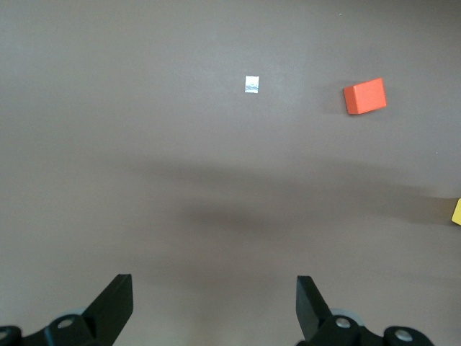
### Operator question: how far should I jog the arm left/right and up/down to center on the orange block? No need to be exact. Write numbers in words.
Right nine inches, then up seven inches

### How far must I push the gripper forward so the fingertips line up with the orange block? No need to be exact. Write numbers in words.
Twelve inches

